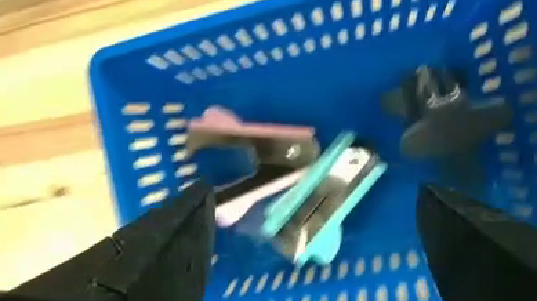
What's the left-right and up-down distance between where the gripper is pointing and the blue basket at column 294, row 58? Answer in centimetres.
Left 0.2 centimeters, then up 1.8 centimeters.

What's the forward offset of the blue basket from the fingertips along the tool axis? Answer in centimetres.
Approximately 9.9 centimeters.

